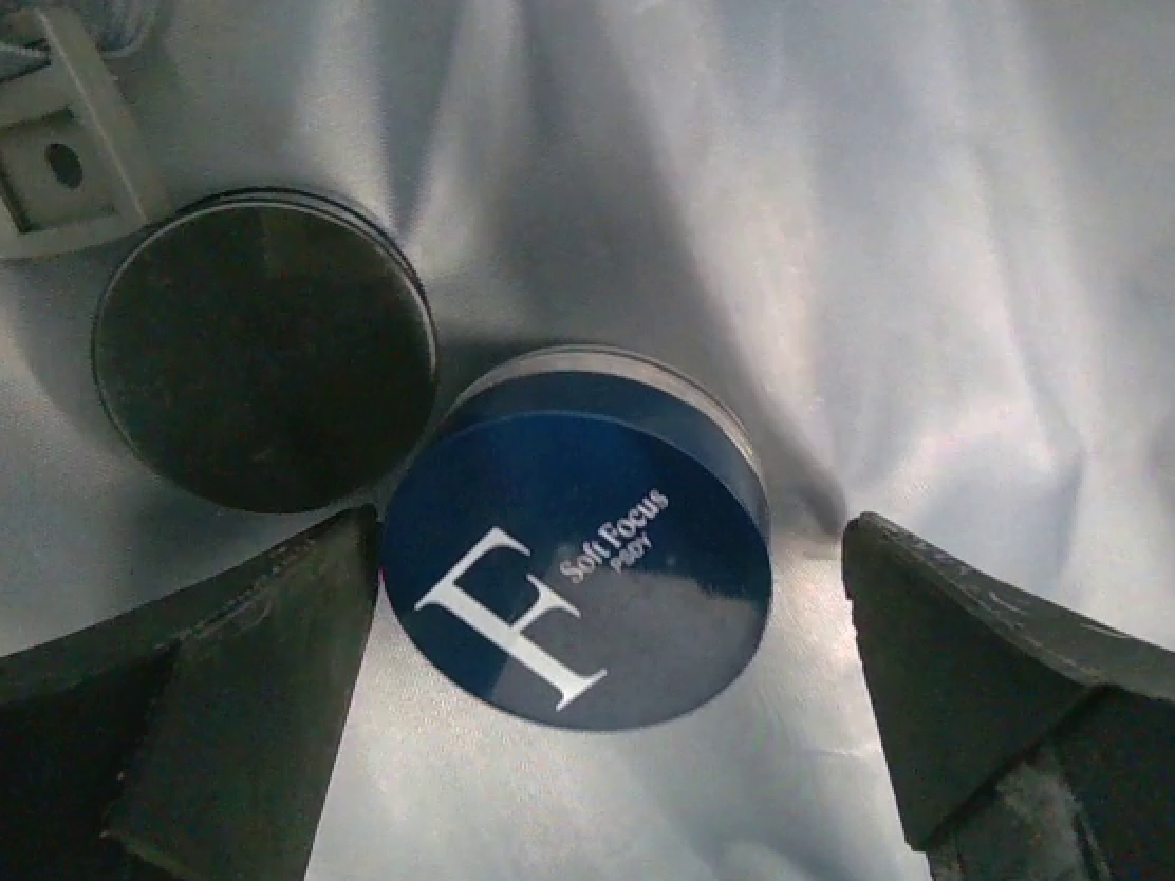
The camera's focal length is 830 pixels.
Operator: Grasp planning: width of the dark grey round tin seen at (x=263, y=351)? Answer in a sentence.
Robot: The dark grey round tin seen at (x=263, y=351) is roughly 4.4cm across.
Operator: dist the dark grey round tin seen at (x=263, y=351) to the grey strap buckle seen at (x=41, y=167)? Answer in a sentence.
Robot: The segment joining the dark grey round tin seen at (x=263, y=351) and the grey strap buckle seen at (x=41, y=167) has a length of 4.1cm.
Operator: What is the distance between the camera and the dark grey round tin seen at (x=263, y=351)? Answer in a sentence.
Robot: From the lens, the dark grey round tin seen at (x=263, y=351) is about 11.2cm away.
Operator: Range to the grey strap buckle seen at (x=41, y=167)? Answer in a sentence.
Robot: Measured from the camera, the grey strap buckle seen at (x=41, y=167) is 11.3cm away.
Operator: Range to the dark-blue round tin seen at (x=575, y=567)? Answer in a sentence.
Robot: The estimated depth of the dark-blue round tin seen at (x=575, y=567) from the camera is 12.3cm.
